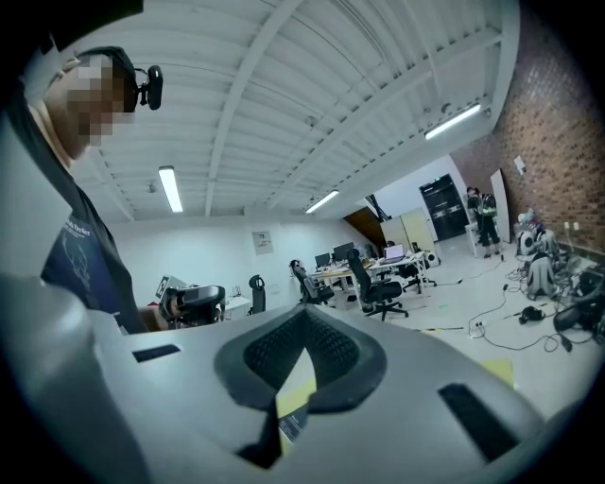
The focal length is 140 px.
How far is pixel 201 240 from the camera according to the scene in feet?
8.97

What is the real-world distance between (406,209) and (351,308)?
21.762 ft

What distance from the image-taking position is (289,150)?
6.916ft

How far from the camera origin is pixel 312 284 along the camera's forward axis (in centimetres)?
248.1

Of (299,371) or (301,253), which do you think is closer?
(299,371)

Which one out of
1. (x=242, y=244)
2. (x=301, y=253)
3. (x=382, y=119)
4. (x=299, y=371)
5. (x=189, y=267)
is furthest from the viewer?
(x=301, y=253)

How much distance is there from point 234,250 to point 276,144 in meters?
2.40

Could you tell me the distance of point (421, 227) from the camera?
4242mm

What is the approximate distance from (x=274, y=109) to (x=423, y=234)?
5.48 metres

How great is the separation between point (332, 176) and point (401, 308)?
9.964 feet

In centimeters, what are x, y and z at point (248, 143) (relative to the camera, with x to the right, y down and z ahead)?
(-80.4, -134.2, 172.6)

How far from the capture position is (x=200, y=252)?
2.66 meters

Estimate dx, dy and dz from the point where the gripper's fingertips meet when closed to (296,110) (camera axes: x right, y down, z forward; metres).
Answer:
(-0.102, -1.623, 1.300)

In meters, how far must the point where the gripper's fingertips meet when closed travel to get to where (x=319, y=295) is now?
2.47

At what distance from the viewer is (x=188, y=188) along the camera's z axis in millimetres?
2122

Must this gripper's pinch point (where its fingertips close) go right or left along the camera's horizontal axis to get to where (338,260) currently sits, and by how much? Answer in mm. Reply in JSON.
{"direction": "right", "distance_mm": 840}

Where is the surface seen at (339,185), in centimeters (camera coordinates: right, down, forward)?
(93.9, -143.2, 371.1)

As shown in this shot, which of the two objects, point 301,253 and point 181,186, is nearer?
point 181,186

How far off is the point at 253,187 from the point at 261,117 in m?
1.62

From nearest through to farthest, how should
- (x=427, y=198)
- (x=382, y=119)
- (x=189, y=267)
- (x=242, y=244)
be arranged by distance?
(x=382, y=119) < (x=189, y=267) < (x=242, y=244) < (x=427, y=198)

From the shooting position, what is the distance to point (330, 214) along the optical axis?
187.47 inches

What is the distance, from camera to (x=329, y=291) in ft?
8.03

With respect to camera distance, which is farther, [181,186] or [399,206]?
[399,206]

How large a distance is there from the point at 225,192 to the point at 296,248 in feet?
7.61

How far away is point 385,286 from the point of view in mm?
1793

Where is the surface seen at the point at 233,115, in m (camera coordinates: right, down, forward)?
(-0.822, -1.415, 1.250)

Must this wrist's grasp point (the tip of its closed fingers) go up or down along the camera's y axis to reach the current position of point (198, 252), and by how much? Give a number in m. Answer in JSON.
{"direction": "down", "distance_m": 0.255}
